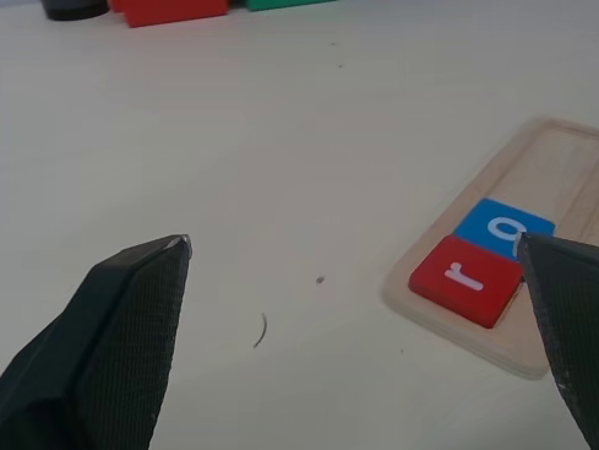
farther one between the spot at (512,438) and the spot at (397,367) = The spot at (397,367)
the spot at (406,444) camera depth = 130 millimetres
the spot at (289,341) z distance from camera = 159 millimetres
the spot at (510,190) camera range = 214 millimetres
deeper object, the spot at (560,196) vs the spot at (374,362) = The spot at (560,196)
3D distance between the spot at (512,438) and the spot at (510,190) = 120 millimetres
